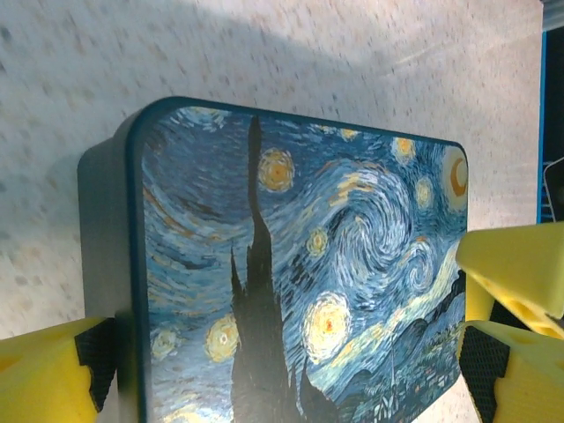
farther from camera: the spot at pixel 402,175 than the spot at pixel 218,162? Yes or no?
yes
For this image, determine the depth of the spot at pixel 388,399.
14.0 cm
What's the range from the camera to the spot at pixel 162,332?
7.8 cm
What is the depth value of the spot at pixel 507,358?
7.4 cm
